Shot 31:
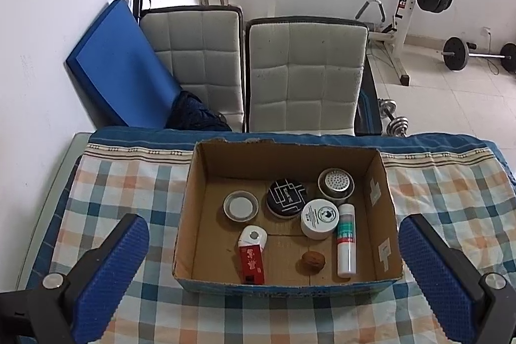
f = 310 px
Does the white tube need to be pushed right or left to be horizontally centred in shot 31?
left
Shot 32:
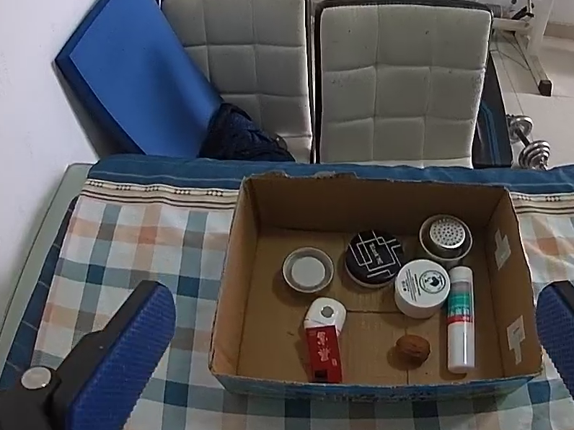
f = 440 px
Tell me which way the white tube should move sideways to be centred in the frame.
left
